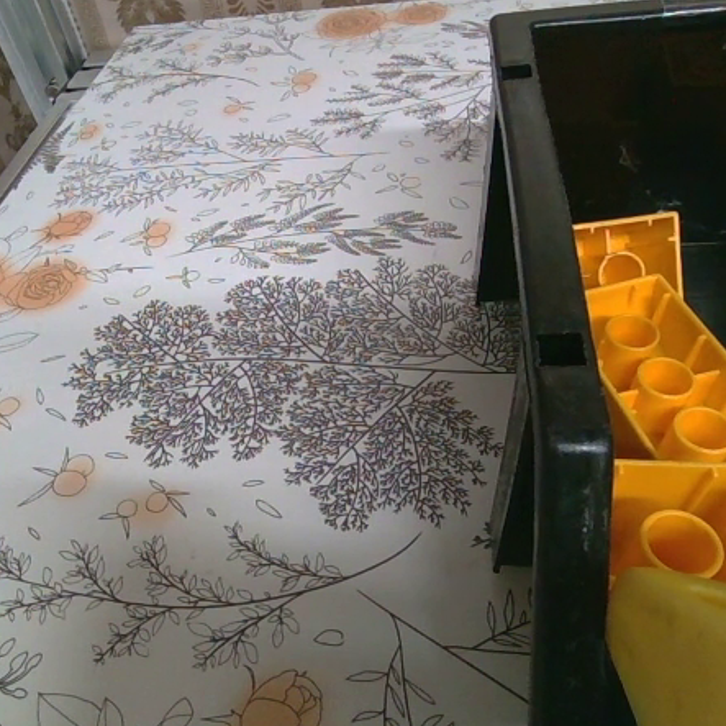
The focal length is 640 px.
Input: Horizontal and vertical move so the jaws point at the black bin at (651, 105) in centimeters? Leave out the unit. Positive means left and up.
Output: -10.4, 6.1
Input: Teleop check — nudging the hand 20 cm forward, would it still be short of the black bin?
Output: nope
